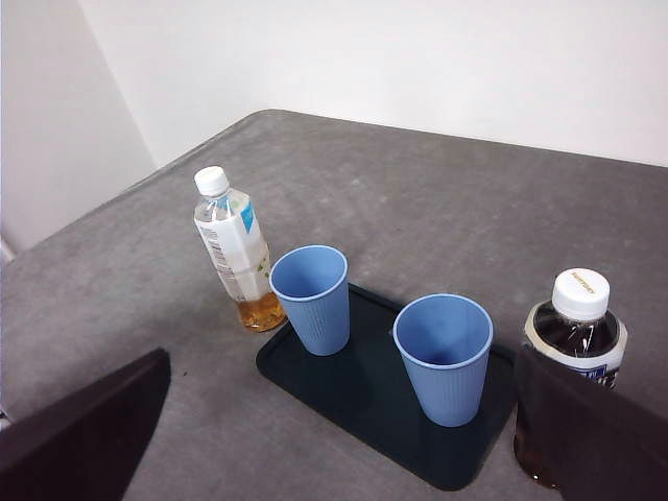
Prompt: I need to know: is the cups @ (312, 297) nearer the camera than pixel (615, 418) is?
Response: no

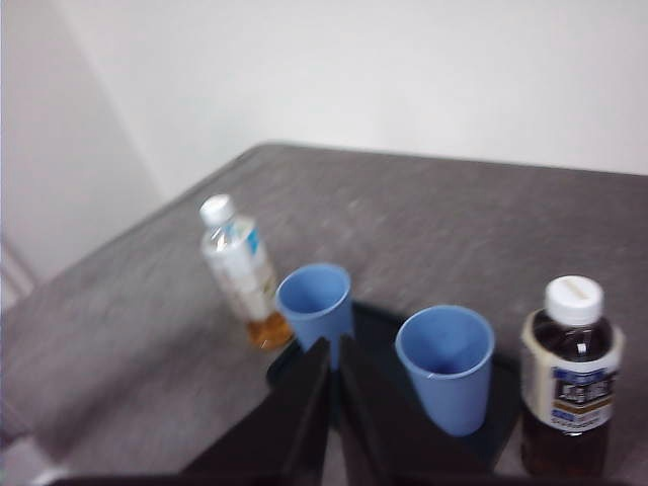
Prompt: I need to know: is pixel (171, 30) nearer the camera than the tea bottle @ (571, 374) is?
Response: no

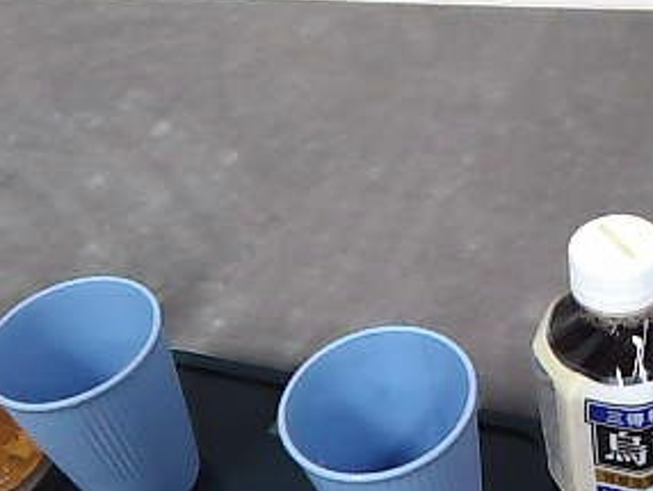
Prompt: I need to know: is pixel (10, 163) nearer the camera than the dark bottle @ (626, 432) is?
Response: no

